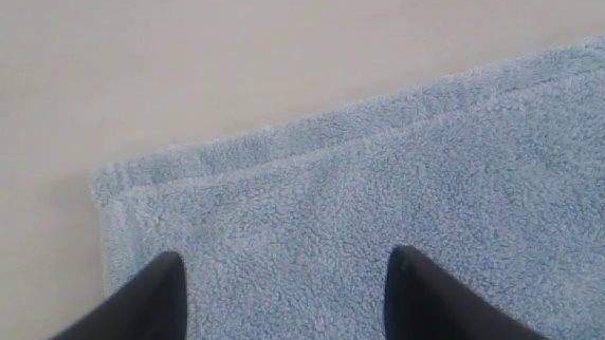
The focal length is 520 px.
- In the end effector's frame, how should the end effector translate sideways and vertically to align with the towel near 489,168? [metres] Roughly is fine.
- right by 0.10 meters / down by 0.02 meters
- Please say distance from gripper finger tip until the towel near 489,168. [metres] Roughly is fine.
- about 0.18 meters
